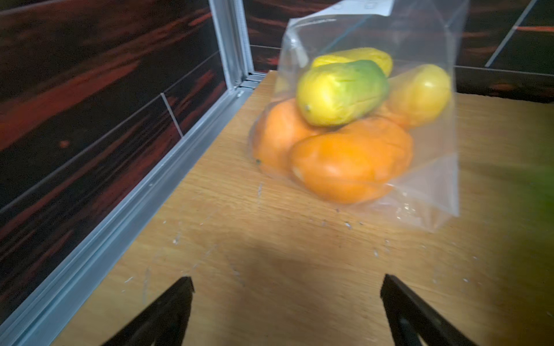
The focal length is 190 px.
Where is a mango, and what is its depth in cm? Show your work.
Pixel: (341, 89)
Edge pixels: (338, 63), (346, 123)
Size in the image = sqrt((346 - 338)^2 + (123 - 63)^2) = 61 px
True size: about 4.6 cm
Depth = focal length * true size / size in the image = 190 * 4.6 / 61 = 14.3 cm
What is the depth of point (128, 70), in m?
0.257
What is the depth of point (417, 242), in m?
0.184
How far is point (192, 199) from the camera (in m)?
0.223
